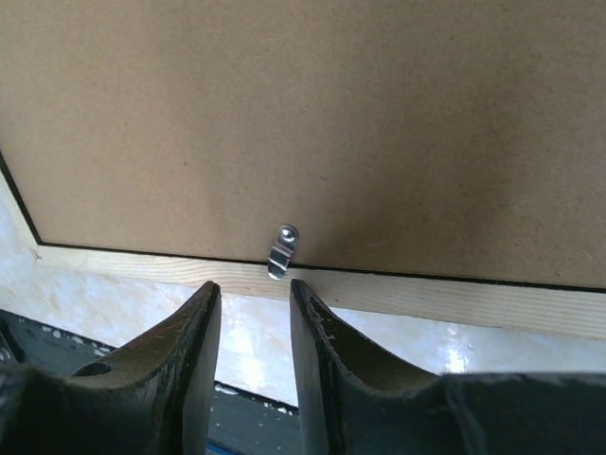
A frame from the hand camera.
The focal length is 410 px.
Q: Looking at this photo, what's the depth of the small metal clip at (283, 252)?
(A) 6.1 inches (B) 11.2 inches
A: (A) 6.1 inches
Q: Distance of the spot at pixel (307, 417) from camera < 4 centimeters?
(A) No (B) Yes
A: (A) No
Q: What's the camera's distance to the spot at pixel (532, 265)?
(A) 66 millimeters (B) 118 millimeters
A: (B) 118 millimeters
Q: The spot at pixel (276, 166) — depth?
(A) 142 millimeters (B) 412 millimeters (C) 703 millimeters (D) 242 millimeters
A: (A) 142 millimeters
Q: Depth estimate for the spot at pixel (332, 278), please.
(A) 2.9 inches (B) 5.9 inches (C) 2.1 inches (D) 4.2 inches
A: (B) 5.9 inches
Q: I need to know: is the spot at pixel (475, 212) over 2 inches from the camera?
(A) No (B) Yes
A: (B) Yes
